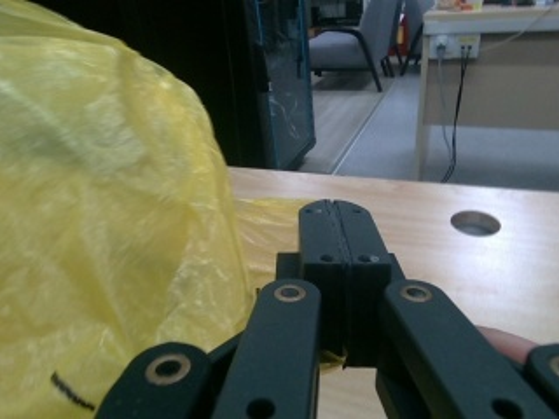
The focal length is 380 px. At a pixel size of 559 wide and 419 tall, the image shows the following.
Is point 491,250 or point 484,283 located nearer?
point 484,283

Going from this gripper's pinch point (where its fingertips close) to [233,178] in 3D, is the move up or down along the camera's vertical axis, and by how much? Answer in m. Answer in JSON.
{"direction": "up", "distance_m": 0.051}

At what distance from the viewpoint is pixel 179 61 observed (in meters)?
1.389

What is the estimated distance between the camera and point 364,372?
265 millimetres

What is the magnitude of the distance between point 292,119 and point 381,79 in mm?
1963

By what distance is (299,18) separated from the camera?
5.728 ft

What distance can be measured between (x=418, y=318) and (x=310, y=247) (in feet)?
0.092

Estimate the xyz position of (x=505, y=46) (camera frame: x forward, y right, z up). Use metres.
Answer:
(1.257, 0.778, 0.563)

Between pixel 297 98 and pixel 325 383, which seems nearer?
pixel 325 383

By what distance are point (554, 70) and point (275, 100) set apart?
1030mm

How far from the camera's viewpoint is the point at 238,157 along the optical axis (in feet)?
5.134

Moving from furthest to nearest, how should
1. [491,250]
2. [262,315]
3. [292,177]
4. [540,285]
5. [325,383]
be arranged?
[292,177], [491,250], [540,285], [325,383], [262,315]

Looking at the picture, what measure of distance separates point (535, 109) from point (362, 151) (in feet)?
3.100

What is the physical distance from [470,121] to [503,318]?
1.338 metres

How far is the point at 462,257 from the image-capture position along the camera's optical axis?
354 mm

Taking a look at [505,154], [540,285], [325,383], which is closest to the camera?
[325,383]

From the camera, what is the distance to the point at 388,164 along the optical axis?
1967mm

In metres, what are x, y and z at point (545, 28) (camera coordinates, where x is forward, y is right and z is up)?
(1.183, 0.868, 0.591)

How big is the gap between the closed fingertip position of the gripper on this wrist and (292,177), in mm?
430

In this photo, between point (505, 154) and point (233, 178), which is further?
point (505, 154)

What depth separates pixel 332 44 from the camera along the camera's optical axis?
2967mm

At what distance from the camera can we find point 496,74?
1.308 metres

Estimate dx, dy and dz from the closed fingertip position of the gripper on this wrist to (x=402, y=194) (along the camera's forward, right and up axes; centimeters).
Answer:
(35.2, 13.8, 2.5)

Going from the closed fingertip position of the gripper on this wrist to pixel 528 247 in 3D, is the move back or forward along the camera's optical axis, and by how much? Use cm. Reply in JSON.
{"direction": "forward", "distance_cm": 24.2}

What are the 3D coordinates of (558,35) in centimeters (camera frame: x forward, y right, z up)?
(117.8, 90.6, 56.7)

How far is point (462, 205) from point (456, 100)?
3.836 ft

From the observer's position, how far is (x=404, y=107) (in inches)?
106.45
